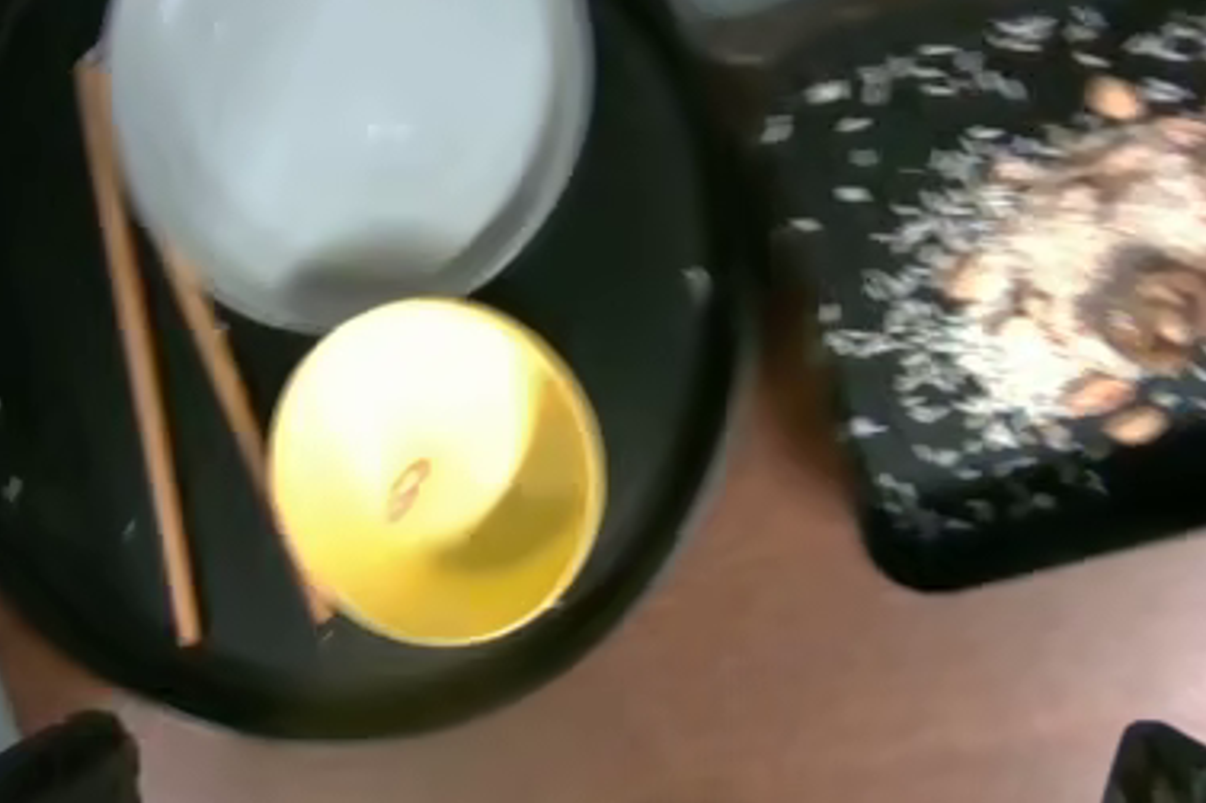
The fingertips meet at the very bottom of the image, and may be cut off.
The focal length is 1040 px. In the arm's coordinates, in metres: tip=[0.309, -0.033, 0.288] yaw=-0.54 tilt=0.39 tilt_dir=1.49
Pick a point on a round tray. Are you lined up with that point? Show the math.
Round tray: at (628, 286)
Spot straight below the gripper: (761, 418)
Error right in the picture ~ -0.050 m
Error up in the picture ~ 0.048 m
Picture right, in the arm's axes = (cos(yaw), sin(yaw)) = (cos(-0.54), sin(-0.54)) = (0.858, -0.514)
Picture up, in the arm's axes = (-sin(yaw), cos(yaw)) = (0.514, 0.858)
Move = error right * picture right + error up * picture up = -0.050 * (0.858, -0.514) + 0.048 * (0.514, 0.858) = (-0.018, 0.067) m
New position = tip + move = (0.309, -0.033) + (-0.018, 0.067) = (0.291, 0.034) m
Distance to move = sqrt((-0.018)**2 + 0.067**2) = 0.069 m
Lined up (within 0.02 m)? 0.069 >= 0.02, so no
